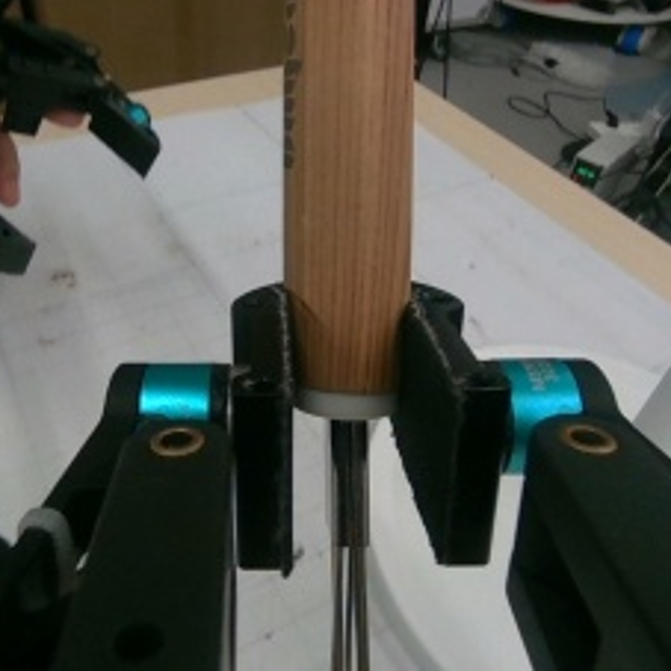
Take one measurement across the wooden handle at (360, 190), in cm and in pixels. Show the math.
Physical span ≈ 1.8 cm
Edges: (285, 190), (409, 190)
Span in pixels = 409 − 285 = 124 px
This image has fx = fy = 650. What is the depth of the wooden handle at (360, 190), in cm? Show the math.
Depth = focal length × physical span ÷ span in pixels = 650 × 1.8 ÷ 124 = 9.4 cm
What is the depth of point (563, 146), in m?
2.008
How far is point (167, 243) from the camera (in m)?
0.429
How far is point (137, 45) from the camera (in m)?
1.865
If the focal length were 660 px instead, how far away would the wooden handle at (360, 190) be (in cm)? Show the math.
Depth = focal length × physical span ÷ span in pixels = 660 × 1.8 ÷ 124 = 9.6 cm
